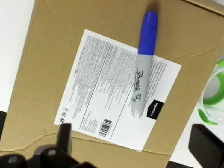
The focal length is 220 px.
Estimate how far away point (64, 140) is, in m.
0.130
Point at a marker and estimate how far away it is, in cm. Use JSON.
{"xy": [144, 69], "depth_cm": 28.0}
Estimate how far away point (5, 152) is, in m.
0.330
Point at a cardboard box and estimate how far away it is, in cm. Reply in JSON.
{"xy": [31, 95], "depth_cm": 30.5}
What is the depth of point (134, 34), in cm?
28.4
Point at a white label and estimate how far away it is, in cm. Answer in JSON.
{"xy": [104, 90], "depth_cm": 30.6}
